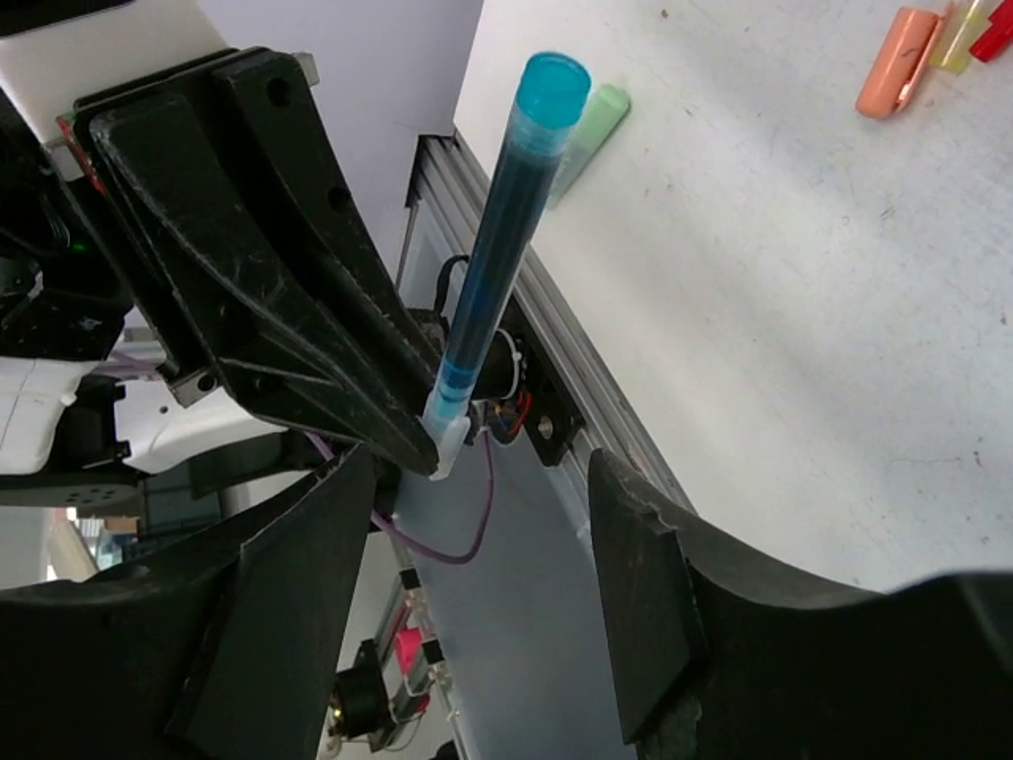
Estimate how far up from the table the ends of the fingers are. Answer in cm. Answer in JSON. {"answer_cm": 22.3}
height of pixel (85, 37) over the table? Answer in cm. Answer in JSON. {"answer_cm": 29.9}
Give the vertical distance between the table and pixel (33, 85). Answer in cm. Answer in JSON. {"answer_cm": 31.0}
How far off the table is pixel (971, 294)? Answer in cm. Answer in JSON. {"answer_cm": 0.0}
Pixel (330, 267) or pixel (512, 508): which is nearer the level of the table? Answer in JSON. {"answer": "pixel (512, 508)"}
